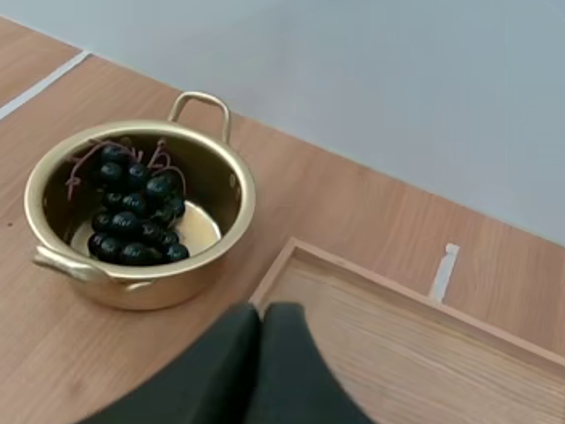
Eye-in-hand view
- Does the gold pot fit in 0.073 m of space side to side?
Options: Yes | No
- No
- Range to the gold pot?
Options: 0.24 m | 0.51 m
- 0.51 m
